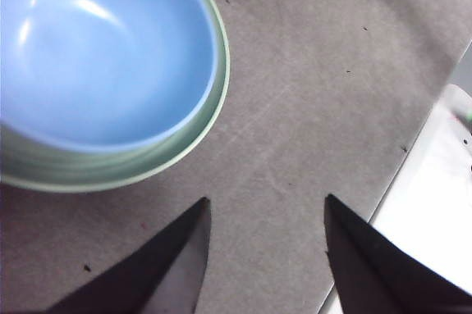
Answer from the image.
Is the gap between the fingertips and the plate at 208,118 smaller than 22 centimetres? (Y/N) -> Y.
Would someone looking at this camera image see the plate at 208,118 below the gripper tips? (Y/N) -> N.
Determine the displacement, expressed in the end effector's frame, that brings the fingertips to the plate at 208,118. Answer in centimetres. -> left 4.7, down 2.9 and forward 16.0
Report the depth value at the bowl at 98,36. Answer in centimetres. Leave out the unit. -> 26.2
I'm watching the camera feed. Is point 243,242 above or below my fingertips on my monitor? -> Below.
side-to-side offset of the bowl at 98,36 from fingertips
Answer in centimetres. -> left 12.0
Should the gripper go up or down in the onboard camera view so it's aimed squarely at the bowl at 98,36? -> up
